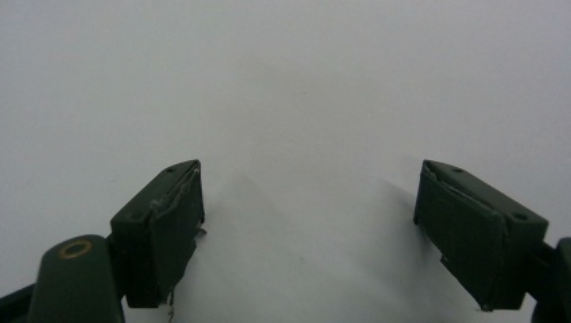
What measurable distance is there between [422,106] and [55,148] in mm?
158

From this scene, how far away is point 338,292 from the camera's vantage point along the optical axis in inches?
3.75

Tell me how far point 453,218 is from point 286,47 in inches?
4.45

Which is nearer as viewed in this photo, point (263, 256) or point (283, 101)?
point (263, 256)

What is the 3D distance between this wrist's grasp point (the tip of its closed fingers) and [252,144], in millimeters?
28

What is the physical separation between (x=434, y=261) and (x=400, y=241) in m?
0.012

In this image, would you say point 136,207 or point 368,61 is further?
point 368,61

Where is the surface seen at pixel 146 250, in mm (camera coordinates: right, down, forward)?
(-30, 19, 62)

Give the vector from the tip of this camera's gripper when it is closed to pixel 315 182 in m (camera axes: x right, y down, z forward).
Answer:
(0.003, 0.002, 0.001)

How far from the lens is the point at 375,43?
151 mm

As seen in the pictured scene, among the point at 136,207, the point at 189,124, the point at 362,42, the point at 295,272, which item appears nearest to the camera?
the point at 136,207

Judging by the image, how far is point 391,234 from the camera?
104 mm

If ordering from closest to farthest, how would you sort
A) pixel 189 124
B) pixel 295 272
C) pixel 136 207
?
pixel 136 207 < pixel 295 272 < pixel 189 124

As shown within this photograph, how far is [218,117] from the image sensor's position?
12.8 centimetres

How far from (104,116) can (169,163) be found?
4.0cm

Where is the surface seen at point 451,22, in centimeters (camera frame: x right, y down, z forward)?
(9.2, -7.7, 16.0)

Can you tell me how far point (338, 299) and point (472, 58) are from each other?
13.4 centimetres

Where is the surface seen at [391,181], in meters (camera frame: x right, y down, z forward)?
(0.041, 0.008, 0.114)

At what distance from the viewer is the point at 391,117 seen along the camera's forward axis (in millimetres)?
128

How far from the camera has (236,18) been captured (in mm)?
162

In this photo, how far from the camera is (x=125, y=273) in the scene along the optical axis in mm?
63

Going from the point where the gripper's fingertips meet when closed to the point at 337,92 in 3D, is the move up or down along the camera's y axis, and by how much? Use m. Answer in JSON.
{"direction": "up", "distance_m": 0.038}

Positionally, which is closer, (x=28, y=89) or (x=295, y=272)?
(x=295, y=272)

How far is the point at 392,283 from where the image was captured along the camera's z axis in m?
0.096

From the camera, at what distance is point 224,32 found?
6.10 inches

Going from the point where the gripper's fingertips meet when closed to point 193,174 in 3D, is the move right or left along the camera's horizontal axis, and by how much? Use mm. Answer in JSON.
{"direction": "left", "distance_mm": 35}

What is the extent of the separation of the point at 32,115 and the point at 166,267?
11.2cm
